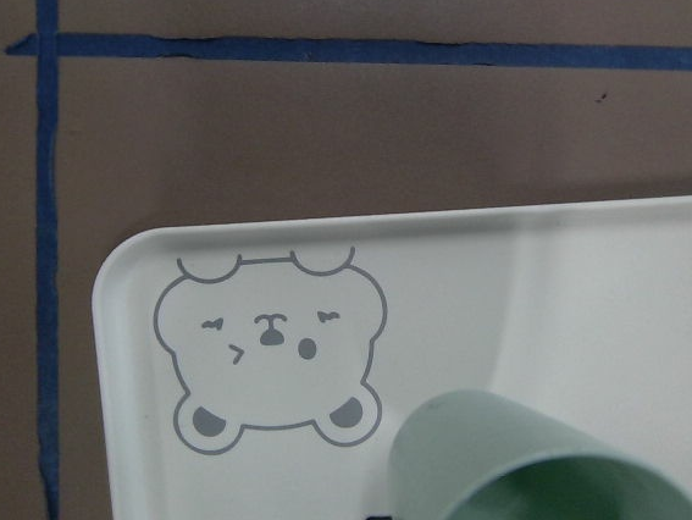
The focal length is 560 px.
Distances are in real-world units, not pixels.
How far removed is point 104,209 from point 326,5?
13.2 centimetres

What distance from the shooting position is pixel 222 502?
0.261 meters

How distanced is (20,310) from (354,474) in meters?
0.168

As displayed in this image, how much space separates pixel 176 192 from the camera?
0.814 ft

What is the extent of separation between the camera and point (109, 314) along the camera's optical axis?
0.806 feet

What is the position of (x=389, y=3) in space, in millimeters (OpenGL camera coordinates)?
(19, 111, -241)

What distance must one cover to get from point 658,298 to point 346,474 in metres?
0.162

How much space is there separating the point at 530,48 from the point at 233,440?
218mm

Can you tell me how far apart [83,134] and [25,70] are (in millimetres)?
37

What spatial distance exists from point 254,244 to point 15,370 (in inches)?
4.88

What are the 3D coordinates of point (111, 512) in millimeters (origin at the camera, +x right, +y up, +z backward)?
(-108, -117, -263)

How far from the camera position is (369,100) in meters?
0.246

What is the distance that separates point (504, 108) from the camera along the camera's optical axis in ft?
0.809

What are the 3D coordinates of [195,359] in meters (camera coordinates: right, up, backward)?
(-0.067, -0.044, -0.253)

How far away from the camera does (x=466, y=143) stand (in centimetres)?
24.8

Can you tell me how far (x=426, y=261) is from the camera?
25.1cm

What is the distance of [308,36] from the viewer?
0.796ft

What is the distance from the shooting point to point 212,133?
0.807ft
